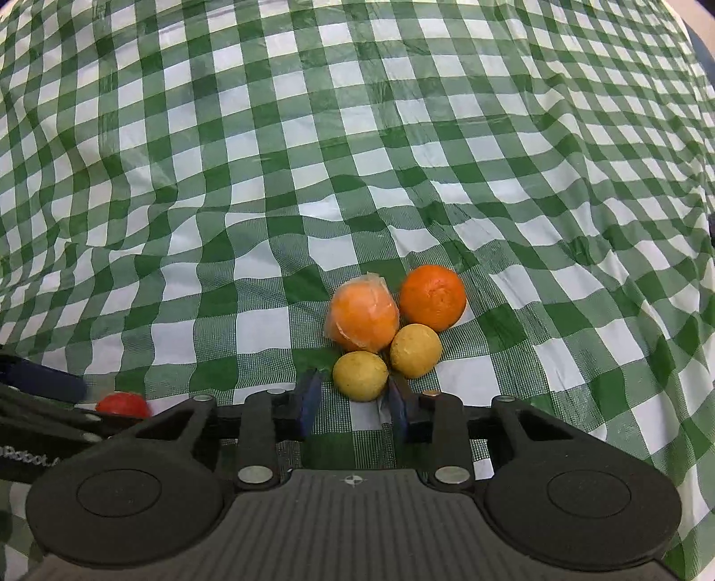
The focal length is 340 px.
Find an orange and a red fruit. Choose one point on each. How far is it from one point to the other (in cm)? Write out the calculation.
Orange: at (433, 297), depth ≈ 17.0 cm
Red fruit: at (123, 404), depth ≈ 13.8 cm
Offset in the image plane ≈ 17.1 cm
Depth offset = 17.0 - 13.8 = 3.2 cm
Distance = √(offset in the image plane² + depth offset²) = √(17.1² + 3.2²) = 17.4 cm
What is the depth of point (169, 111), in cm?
28.3
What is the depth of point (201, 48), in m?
0.269
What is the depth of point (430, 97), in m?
0.304
